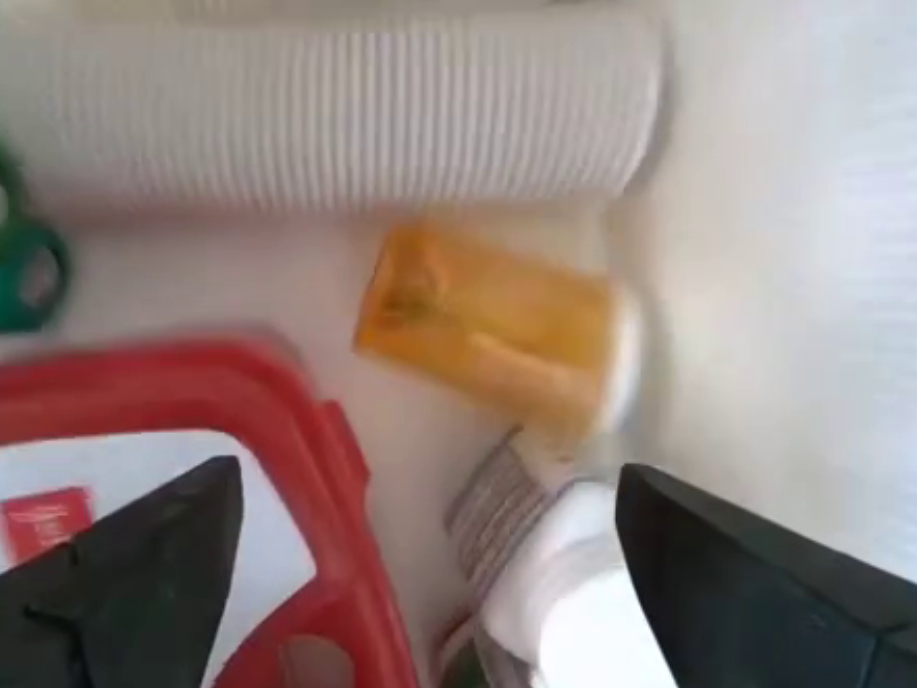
With y pointing up, when moving the mouse from the white-capped bottle near <593, 622> to the amber bottle near <489, 323>, is the vertical offset positive or negative?
Positive
To put the red first-aid case near <159, 406> at the image centre by turning the camera, should the camera turn left or right?
Left
